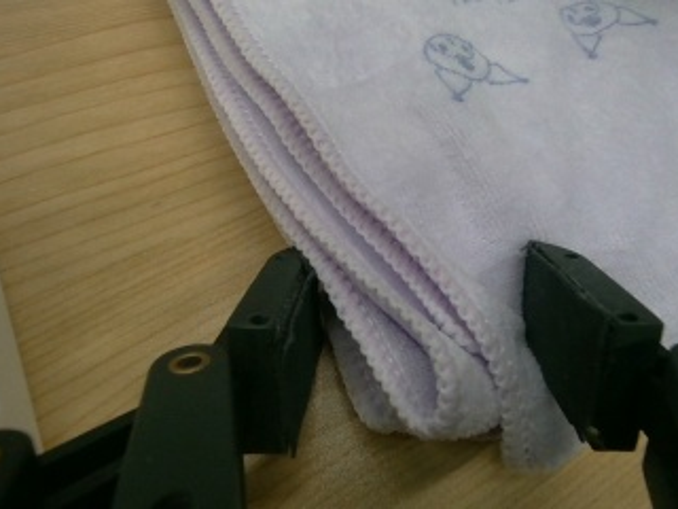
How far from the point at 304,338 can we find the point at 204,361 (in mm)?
19

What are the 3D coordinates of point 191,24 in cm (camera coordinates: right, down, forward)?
(-3.6, -5.7, 11.7)

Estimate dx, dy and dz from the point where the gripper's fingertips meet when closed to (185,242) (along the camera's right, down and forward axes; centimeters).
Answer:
(-5.7, -1.0, 0.7)

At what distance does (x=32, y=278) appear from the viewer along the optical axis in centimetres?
11.4

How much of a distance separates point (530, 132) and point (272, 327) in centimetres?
7.0

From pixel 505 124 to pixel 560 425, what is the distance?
6.3 centimetres

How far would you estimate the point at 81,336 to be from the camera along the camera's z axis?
108mm

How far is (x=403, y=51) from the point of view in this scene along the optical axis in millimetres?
104

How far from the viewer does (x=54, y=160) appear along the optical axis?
130 millimetres

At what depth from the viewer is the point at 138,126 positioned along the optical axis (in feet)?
0.45

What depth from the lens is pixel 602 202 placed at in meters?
0.09

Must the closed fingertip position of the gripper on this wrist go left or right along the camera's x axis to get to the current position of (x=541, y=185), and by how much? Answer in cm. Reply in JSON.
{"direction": "right", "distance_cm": 2.3}

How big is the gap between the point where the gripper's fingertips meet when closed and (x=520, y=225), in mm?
32

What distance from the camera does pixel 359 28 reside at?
0.11 metres

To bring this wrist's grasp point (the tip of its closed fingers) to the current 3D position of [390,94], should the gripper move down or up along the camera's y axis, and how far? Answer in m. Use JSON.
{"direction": "up", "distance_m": 0.042}

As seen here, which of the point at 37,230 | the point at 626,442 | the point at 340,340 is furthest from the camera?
the point at 37,230

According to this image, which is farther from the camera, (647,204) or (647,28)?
(647,28)

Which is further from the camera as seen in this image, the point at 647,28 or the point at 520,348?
the point at 647,28

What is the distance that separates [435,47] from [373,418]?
3.38 inches

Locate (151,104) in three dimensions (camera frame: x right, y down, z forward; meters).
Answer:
(-0.055, -0.044, 0.141)

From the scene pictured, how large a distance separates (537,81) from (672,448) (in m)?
0.08

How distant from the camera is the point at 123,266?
11.6 centimetres

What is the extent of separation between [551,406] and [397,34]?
0.288 feet

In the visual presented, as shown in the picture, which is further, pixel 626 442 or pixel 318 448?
pixel 318 448

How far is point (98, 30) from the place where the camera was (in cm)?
15.5

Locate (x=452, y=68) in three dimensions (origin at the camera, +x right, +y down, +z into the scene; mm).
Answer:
(26, -43, 103)

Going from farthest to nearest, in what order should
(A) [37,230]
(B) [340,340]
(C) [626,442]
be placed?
(A) [37,230] → (B) [340,340] → (C) [626,442]
